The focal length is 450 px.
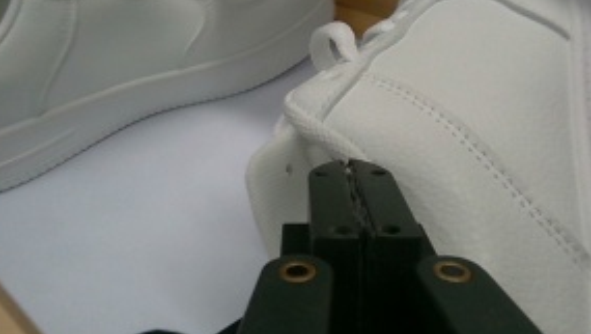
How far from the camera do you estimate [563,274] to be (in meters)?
0.097

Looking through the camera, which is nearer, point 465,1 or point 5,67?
point 465,1

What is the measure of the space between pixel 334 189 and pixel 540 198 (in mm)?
50

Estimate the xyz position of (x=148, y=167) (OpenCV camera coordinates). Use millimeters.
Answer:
(-85, 0, 262)

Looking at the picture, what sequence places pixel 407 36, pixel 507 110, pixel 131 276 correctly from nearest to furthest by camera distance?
pixel 507 110, pixel 407 36, pixel 131 276

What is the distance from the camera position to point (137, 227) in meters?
0.233

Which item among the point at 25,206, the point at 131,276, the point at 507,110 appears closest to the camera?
the point at 507,110

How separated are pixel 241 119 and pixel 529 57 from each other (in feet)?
0.603

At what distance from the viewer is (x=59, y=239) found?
233 millimetres

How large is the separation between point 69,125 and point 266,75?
0.405 ft

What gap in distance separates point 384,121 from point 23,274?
0.649ft

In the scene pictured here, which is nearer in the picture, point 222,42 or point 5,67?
point 5,67

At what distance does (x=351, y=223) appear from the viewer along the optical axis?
0.264ft

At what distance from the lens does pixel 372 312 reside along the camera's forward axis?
7.8 centimetres

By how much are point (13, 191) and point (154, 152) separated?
0.266 feet

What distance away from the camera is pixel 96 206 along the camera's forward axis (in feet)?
0.806

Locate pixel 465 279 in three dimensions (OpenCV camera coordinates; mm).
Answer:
(26, 17, 68)

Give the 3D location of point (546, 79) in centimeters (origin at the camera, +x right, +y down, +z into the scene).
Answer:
(7.2, -2.5, 12.7)

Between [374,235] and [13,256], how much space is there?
0.725 ft

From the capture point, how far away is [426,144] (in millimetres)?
108

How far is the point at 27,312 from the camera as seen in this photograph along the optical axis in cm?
20.7

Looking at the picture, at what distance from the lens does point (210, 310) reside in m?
0.198

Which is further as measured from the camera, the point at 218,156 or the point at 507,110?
the point at 218,156
